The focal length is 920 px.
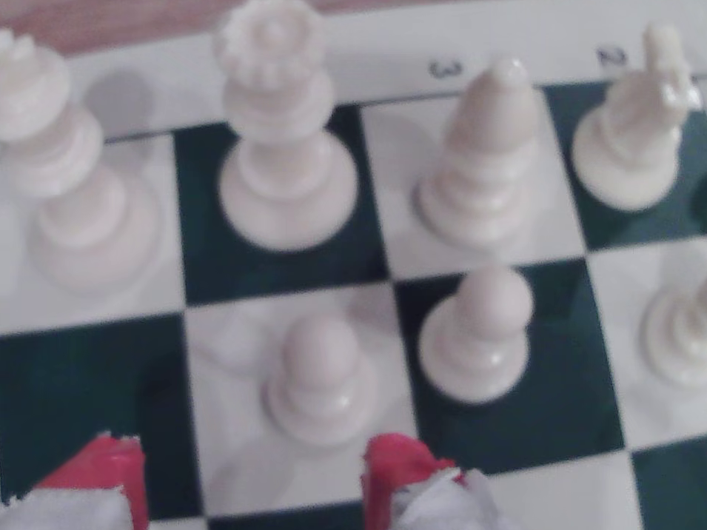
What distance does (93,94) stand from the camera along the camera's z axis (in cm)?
17.6

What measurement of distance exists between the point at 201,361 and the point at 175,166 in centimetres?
3.9

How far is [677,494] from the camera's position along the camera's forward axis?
14.7cm

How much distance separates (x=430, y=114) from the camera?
175 millimetres

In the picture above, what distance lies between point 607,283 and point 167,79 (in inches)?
3.71

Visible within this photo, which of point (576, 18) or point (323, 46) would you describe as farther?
point (576, 18)

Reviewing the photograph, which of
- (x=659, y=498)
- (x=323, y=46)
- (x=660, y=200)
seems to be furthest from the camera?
(x=660, y=200)

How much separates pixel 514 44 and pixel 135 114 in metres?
0.078

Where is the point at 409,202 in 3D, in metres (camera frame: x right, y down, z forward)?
(0.010, -0.011, 0.168)

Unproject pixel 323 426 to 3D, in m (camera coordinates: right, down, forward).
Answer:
(-0.005, 0.026, 0.148)

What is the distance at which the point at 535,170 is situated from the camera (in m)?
0.171

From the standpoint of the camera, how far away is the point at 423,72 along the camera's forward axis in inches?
7.04

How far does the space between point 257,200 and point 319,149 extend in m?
0.014

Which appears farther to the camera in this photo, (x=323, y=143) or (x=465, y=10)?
(x=465, y=10)

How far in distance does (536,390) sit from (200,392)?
58mm

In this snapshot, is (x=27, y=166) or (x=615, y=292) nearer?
(x=27, y=166)

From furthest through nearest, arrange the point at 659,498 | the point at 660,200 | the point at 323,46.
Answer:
the point at 660,200
the point at 659,498
the point at 323,46

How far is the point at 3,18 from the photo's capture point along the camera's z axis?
0.186 metres

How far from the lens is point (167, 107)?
175 mm

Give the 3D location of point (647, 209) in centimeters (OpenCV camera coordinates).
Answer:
(5.7, -1.1, 16.8)

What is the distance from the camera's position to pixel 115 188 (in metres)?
0.153

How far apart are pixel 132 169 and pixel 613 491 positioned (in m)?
0.106

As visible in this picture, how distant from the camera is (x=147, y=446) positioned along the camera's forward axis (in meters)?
0.150
